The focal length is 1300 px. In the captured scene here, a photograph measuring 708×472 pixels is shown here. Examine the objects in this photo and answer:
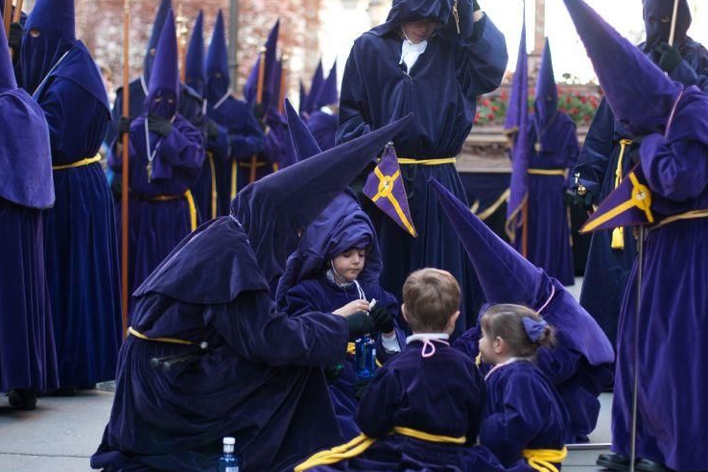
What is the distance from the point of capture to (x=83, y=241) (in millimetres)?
8320

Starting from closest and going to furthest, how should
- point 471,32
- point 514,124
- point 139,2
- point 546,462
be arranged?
1. point 546,462
2. point 471,32
3. point 514,124
4. point 139,2

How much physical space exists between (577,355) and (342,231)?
1.35 metres

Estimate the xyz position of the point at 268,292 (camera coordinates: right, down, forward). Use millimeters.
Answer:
(-359, 234, 5415)

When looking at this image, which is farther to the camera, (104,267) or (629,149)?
(104,267)

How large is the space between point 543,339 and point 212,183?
9.44 metres

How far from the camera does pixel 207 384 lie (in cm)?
548

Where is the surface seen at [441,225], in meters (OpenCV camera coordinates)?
(0.50, -0.06, 7.40)

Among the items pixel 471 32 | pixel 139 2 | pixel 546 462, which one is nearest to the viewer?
pixel 546 462

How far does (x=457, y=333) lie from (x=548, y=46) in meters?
8.12

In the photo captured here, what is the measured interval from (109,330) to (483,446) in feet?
11.8

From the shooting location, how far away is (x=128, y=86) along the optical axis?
11.1 metres

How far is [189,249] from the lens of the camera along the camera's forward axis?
18.1 feet

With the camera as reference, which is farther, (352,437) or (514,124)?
(514,124)

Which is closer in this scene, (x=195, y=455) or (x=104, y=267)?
(x=195, y=455)

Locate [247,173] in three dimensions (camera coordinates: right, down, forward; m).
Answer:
(-1.31, -0.78, 16.02)

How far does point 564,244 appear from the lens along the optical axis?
50.6 ft

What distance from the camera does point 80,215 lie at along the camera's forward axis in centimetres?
828

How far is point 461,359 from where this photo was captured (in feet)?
17.3

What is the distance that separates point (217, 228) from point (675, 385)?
2.05 m

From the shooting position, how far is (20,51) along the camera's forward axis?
8196mm

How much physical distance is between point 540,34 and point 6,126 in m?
11.1

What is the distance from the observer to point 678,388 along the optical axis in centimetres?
543
